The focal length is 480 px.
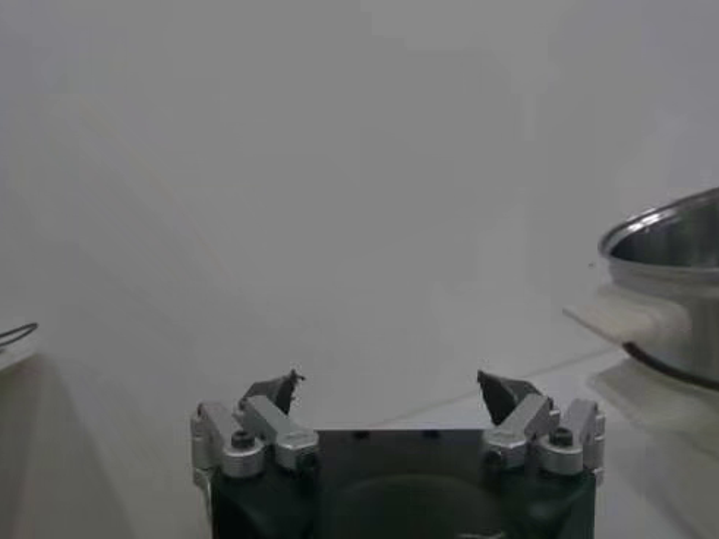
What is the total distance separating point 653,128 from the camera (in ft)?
2.098

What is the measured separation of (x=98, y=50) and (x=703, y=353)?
708 mm

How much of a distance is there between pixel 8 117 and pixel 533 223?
71.1 cm

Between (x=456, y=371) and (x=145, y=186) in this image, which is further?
(x=456, y=371)

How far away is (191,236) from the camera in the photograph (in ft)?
2.151

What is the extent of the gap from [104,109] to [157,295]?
25.3cm

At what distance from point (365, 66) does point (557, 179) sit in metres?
0.296

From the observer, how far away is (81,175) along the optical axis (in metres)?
0.639

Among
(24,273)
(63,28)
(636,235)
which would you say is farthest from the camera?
(24,273)

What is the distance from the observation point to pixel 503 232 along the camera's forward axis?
0.662 m

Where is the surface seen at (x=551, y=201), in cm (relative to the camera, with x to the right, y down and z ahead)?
(26.2, -9.3, 65.5)

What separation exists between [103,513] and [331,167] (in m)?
0.637

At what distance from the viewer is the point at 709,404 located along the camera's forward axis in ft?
0.936

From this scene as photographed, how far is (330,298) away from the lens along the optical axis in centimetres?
67.4

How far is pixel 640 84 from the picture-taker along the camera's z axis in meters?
0.628

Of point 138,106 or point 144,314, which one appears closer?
point 138,106

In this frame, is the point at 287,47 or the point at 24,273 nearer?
the point at 287,47

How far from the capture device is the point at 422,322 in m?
0.684

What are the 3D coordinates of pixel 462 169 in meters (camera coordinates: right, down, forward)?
(0.137, -0.134, 0.645)

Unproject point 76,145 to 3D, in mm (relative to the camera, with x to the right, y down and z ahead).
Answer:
(-372, -162, 632)

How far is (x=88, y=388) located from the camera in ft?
2.296

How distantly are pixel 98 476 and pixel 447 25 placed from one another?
0.816m

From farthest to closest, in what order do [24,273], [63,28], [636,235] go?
1. [24,273]
2. [63,28]
3. [636,235]
